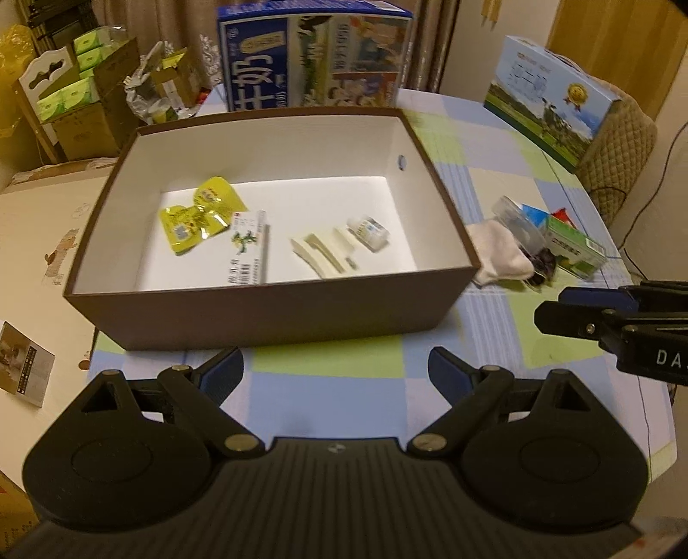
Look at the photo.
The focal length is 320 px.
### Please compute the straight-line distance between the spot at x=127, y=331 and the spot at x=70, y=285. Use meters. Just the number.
0.071

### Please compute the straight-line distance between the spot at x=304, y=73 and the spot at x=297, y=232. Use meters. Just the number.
0.242

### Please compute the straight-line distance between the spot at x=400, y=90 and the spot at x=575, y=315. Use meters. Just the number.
0.683

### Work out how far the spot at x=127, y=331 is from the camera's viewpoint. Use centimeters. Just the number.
24.8

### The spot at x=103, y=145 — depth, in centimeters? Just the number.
88.6

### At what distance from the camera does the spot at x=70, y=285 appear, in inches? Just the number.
7.9

